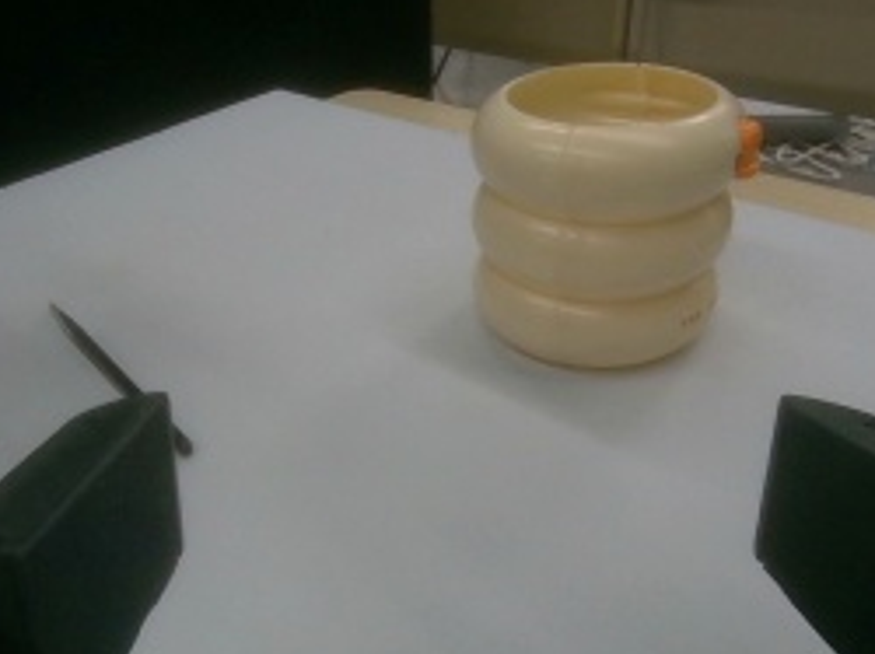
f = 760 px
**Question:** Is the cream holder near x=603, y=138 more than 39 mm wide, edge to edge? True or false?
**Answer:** true

